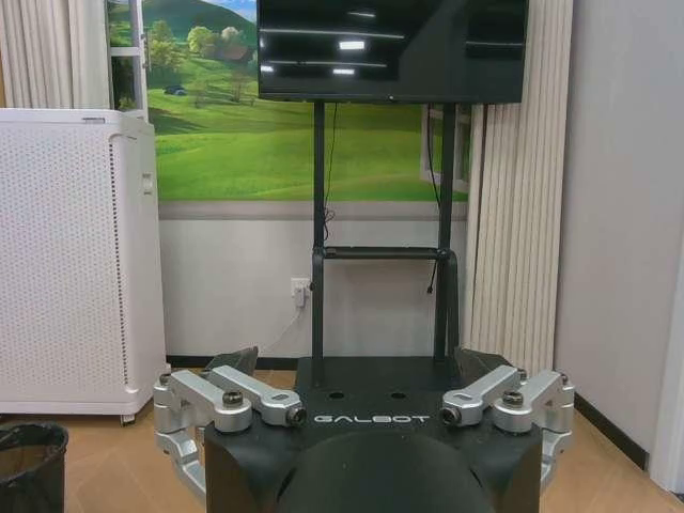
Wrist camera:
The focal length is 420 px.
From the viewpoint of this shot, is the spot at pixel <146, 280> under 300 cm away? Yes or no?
Yes.
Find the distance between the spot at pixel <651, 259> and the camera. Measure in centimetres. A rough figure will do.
126 cm.
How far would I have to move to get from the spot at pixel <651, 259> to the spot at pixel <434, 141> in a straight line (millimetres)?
893 mm.
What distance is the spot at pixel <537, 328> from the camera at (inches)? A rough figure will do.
68 in.
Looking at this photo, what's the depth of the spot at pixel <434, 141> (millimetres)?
1766 mm.
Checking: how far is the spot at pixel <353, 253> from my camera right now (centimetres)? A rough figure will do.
159 cm.
